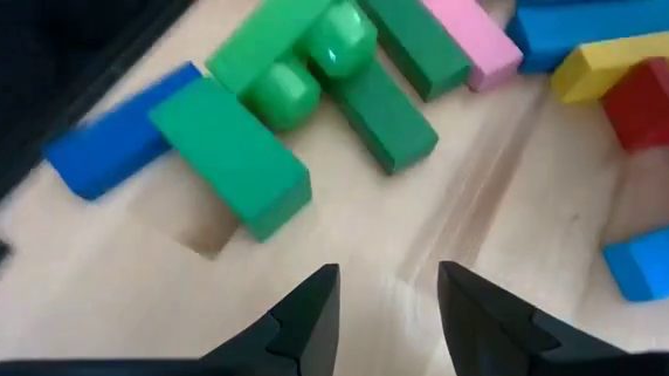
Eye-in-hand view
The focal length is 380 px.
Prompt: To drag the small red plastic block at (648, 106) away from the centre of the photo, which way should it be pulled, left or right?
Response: right

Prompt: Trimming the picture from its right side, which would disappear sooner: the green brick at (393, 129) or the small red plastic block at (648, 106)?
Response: the small red plastic block

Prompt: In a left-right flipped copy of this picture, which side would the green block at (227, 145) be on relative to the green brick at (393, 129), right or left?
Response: right

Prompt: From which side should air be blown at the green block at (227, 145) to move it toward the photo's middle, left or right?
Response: left

